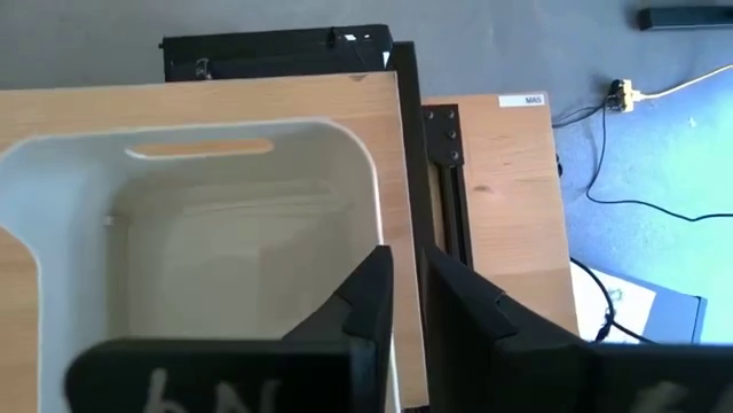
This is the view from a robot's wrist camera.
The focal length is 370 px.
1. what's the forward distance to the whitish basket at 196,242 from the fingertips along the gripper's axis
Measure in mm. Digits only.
92
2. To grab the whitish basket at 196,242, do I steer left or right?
left
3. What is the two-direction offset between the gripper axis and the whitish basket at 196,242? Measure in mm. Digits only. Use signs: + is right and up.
-105, -36
